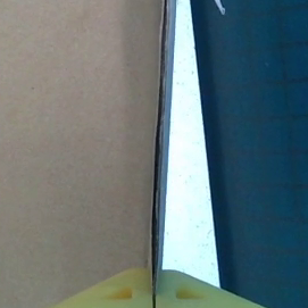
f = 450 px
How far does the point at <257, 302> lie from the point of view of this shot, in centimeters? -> Around 53.5 centimeters.
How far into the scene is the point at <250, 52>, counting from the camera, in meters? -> 0.483 meters.
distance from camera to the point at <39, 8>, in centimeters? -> Depth: 16.9 centimeters.
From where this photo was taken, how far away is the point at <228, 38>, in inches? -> The camera is 19.4 inches from the point at <228, 38>.
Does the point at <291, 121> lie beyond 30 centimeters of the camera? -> Yes
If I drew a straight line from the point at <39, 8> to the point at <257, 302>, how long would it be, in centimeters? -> Close to 46.4 centimeters.
